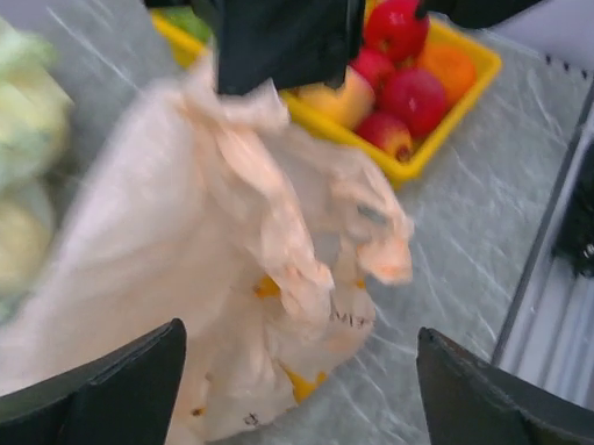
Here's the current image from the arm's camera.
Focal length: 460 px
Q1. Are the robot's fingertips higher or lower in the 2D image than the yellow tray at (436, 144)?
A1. In the 2D image, the robot's fingertips appear lower than the yellow tray at (436, 144).

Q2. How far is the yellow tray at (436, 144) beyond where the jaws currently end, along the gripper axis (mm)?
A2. Close to 349 mm.

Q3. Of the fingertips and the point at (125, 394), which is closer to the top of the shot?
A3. The fingertips are closer to the top edge than the point at (125, 394).

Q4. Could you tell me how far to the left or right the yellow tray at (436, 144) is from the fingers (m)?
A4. Estimate: 0.130 m to the right.

